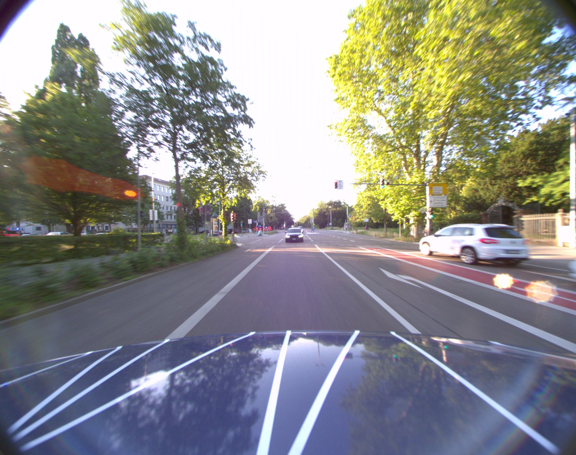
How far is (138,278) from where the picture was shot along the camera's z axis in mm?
6867

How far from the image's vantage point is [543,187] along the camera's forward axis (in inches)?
582

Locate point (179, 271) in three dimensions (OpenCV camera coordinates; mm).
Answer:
(-4617, 1777, 8548)

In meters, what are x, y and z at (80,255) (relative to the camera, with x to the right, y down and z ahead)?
(-11.00, 1.35, 10.66)

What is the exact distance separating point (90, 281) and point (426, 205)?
25.5m

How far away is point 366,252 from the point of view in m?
12.9

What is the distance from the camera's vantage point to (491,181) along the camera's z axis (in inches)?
1177

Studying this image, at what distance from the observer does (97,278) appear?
604cm

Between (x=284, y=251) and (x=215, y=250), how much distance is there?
4.54 meters

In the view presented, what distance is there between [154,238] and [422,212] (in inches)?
903

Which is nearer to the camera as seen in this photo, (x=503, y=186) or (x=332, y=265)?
(x=332, y=265)

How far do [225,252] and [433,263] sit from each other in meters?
12.1

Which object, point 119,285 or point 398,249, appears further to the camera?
point 398,249

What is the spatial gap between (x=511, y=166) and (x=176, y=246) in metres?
42.3

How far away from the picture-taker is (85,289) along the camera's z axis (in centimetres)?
525

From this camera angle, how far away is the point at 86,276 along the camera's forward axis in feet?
17.5

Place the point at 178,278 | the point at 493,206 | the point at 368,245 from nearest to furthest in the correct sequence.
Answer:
the point at 178,278
the point at 368,245
the point at 493,206

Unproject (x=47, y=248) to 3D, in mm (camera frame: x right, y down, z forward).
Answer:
(-11058, 848, 9260)

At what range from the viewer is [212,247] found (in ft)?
43.7

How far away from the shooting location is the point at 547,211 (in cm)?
2694

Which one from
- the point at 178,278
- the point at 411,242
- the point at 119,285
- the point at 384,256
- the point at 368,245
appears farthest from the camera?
the point at 411,242

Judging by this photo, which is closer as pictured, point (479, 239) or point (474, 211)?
point (479, 239)

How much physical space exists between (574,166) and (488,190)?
23.0 m
